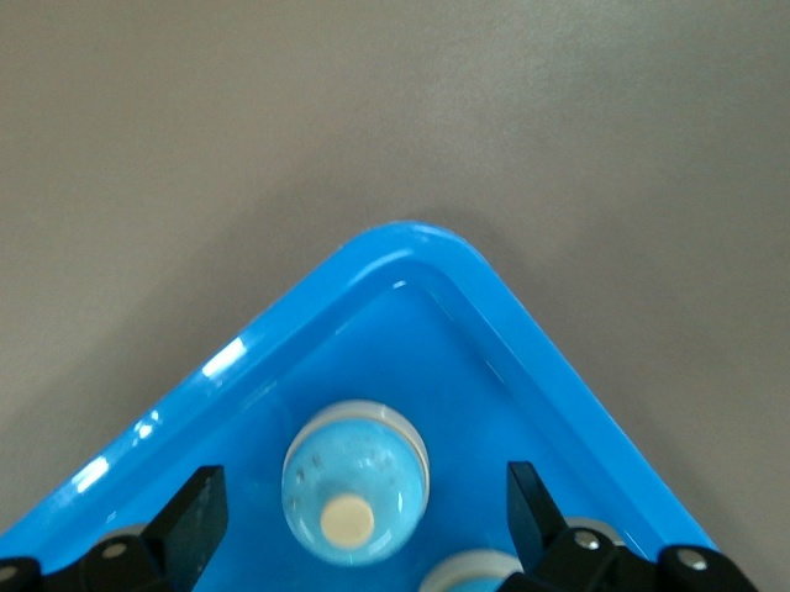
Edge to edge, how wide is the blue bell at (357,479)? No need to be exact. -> I'd estimate 6 cm.
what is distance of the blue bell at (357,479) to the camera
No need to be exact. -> About 18 cm from the camera.
